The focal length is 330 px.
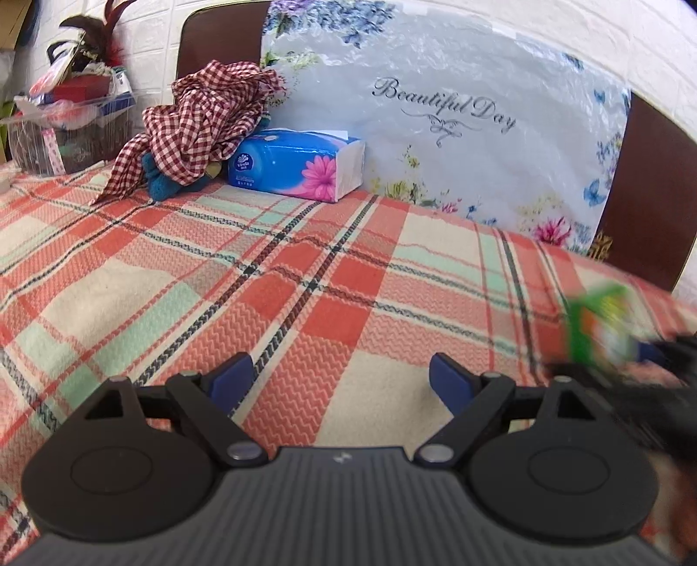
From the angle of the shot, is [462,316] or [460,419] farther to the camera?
[462,316]

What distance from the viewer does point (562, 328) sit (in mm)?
204

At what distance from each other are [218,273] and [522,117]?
1.167 ft

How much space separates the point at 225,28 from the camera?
33.3cm

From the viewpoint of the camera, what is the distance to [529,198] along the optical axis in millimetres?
340

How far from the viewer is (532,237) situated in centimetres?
36.3

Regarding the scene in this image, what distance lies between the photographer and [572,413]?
70mm

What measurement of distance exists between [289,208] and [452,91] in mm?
230

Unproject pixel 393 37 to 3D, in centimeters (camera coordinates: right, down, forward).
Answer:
(6.1, -28.2, 29.4)

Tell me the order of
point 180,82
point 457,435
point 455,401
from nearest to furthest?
1. point 457,435
2. point 455,401
3. point 180,82

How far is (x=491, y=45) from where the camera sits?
266mm

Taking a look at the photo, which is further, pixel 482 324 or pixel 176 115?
pixel 176 115

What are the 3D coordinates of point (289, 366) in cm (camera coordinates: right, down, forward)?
(-2.4, 4.1, 15.2)

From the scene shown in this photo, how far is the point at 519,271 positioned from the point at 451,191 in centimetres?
14.8

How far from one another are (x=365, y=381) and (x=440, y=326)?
2.61 inches

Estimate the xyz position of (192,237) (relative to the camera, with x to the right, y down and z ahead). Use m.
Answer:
(-0.117, -0.036, 0.239)

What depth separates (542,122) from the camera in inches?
11.43

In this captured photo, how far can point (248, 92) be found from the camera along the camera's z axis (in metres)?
0.310

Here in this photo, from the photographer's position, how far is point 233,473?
0.053 m

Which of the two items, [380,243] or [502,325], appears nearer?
[502,325]

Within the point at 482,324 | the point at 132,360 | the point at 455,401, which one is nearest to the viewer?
the point at 455,401

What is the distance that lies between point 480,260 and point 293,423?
216mm

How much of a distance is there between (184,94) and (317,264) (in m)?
0.269
